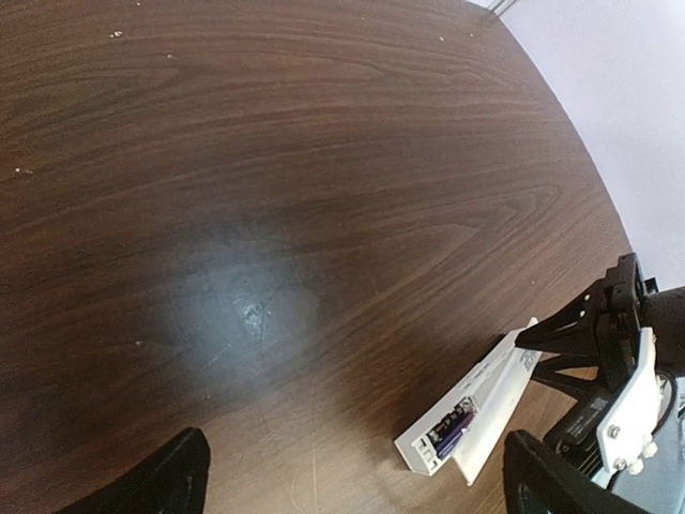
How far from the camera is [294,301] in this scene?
0.724ft

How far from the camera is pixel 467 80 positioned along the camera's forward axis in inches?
16.49

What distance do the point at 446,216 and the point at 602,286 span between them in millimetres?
151

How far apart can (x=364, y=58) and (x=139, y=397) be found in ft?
1.17

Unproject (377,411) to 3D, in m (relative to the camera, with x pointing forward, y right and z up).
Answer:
(0.224, 0.017, -0.094)

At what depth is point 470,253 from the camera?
1.019ft

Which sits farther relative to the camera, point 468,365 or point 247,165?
point 468,365

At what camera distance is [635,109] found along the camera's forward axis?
0.51 meters

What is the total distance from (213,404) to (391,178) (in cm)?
21.6

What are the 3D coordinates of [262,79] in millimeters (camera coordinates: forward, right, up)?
(261, -72, 153)

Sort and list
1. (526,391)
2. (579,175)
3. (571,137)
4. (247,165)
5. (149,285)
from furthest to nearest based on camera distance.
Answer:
(571,137) → (579,175) → (526,391) → (247,165) → (149,285)

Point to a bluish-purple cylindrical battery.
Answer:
(452,435)

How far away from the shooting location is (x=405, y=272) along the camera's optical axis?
0.27m

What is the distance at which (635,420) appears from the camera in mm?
131

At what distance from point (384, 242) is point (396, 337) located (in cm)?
7.1

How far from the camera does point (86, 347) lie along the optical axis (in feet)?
0.51

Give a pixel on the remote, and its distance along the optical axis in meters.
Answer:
[420,448], 0.207 meters

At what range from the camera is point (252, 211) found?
225mm

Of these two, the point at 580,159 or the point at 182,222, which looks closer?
the point at 182,222
